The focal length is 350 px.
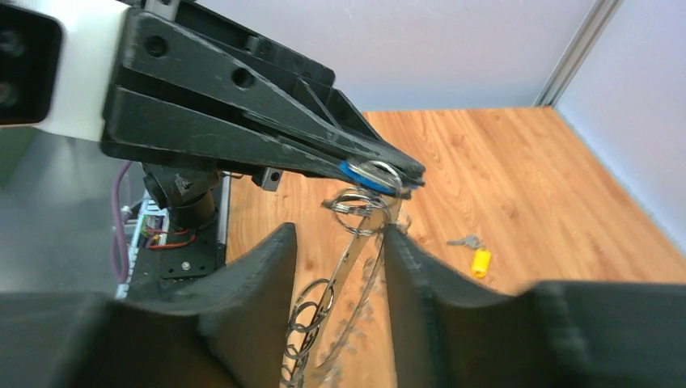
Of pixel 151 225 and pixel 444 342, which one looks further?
pixel 151 225

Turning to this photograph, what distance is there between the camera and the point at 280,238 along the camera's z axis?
12.4cm

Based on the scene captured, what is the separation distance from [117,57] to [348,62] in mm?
608

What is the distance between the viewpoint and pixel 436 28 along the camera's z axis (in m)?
0.669

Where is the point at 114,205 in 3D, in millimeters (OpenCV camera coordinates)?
(-333, 20, 509)

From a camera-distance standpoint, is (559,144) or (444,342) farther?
(559,144)

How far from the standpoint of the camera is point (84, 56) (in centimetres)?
13.6

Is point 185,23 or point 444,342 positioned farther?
point 185,23

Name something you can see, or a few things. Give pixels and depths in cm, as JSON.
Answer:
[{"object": "loose yellow-headed key", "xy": [480, 263], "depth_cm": 50.2}]

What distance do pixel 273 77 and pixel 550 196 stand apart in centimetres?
60.5

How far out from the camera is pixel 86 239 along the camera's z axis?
0.487 meters

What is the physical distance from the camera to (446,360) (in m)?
0.060

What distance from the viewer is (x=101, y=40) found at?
136mm

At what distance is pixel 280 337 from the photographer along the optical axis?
11.6 cm

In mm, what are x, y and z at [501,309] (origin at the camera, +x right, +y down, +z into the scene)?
(19, 14, 41)

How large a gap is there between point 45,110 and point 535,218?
0.630 metres

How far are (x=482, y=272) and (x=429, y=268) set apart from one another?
45.0 centimetres

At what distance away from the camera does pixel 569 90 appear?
0.778 meters
